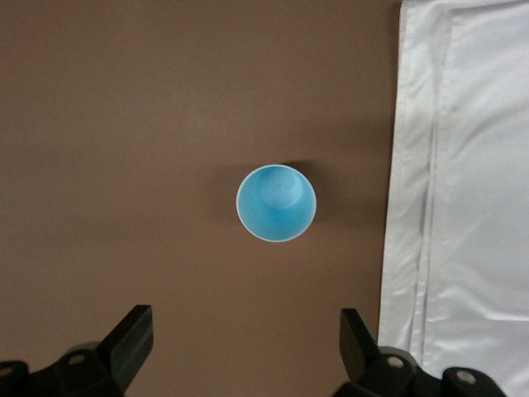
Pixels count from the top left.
**Question:** Where would the blue cup be in the camera's coordinate system (x right, y down, z forward)? Give x, y, z in cm.
**Answer:** 1.1, -0.7, 38.8

